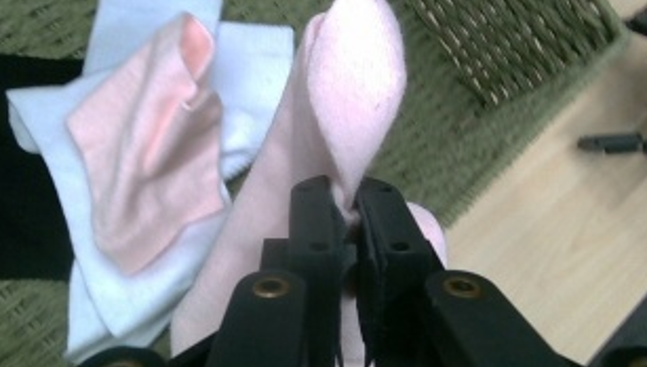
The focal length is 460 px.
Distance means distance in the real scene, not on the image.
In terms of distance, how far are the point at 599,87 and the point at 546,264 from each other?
162 millimetres

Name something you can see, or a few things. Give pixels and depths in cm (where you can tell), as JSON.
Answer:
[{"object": "green woven basket", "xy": [502, 28], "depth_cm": 29.2}, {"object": "peach sock", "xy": [144, 144], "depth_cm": 20.2}, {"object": "pale pink sock", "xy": [346, 91]}]

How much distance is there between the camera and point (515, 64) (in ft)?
0.99

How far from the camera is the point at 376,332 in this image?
0.08m

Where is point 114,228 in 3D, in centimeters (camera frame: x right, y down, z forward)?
(-9.6, 2.1, 20.4)

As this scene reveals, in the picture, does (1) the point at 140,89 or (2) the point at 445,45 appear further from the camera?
(2) the point at 445,45

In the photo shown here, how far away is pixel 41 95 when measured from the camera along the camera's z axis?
0.22m

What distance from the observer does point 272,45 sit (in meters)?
0.29

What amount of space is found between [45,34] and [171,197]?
12.8 cm

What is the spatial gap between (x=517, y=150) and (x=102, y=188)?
193 millimetres

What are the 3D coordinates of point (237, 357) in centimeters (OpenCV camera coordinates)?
(-1.1, 2.2, 5.6)

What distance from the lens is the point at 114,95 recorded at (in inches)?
8.96

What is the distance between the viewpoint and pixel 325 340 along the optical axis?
81mm

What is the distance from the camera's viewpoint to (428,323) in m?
0.07

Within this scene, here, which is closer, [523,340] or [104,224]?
[523,340]

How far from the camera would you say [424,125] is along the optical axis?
0.33m

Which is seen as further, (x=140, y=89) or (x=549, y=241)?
(x=549, y=241)

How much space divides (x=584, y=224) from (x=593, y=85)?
0.12m
